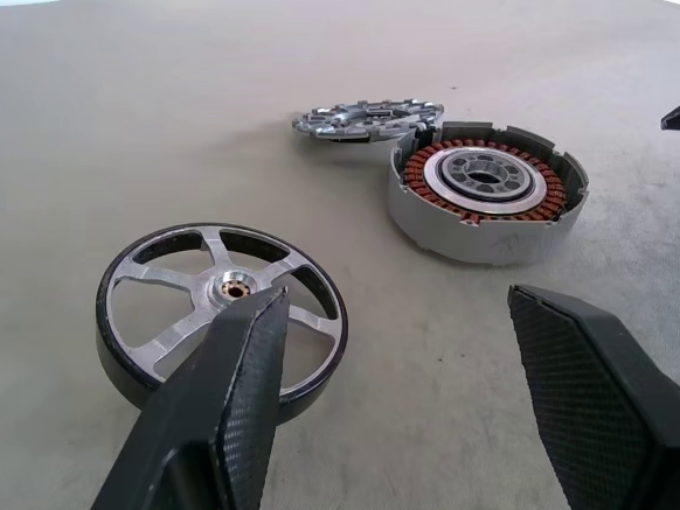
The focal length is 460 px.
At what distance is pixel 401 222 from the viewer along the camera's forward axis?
0.22 meters

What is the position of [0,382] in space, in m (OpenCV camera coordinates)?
(-0.114, 0.043, 0.153)

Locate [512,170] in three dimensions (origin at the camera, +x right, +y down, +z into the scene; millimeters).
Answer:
(87, -43, 232)

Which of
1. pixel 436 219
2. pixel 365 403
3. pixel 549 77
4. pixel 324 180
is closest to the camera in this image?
pixel 365 403

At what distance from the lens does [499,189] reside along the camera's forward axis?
8.62 inches

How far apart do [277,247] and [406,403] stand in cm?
7.6

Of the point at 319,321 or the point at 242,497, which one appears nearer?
the point at 242,497

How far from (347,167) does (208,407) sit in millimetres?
220

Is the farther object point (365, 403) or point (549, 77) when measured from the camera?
point (549, 77)

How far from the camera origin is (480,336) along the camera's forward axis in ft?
0.59

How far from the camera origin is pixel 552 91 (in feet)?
1.19

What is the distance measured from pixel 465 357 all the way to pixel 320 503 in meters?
0.07

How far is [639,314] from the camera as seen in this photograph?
19.1 cm

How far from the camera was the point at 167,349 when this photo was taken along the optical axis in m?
0.13

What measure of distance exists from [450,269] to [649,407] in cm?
15.1

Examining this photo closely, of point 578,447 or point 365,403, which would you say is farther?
point 365,403

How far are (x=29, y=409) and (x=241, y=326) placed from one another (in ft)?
0.38

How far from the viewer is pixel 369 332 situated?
0.18 metres

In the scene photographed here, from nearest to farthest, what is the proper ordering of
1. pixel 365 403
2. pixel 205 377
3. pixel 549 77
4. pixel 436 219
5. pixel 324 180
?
1. pixel 205 377
2. pixel 365 403
3. pixel 436 219
4. pixel 324 180
5. pixel 549 77

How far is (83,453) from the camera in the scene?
13.7cm

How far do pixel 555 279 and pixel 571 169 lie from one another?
6.0 centimetres

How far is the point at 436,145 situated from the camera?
0.822ft

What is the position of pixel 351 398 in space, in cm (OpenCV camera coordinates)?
(0.4, 4.9, 15.7)
